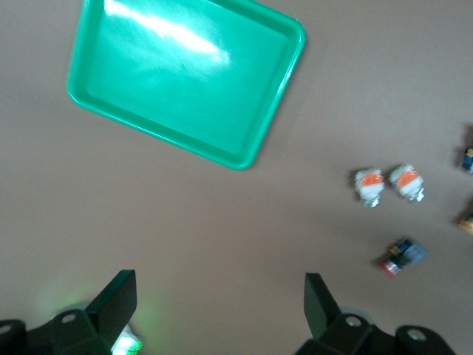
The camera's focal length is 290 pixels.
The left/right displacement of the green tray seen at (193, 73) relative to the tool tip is 7 cm to the left.
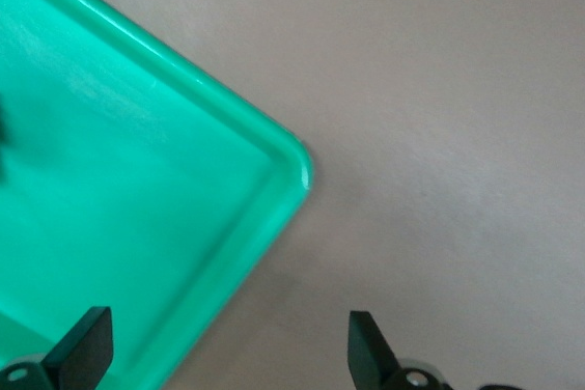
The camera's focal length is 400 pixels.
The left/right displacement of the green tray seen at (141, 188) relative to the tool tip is 7 cm to the left.
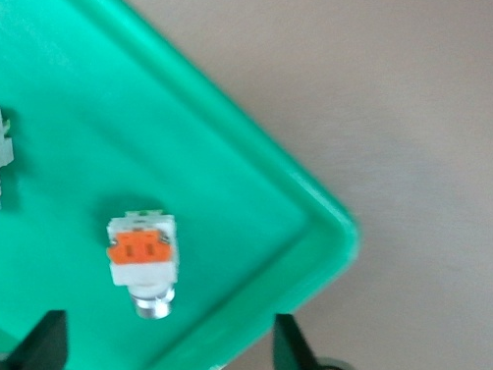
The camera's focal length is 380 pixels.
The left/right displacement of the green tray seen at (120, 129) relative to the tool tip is 3 cm to the left.
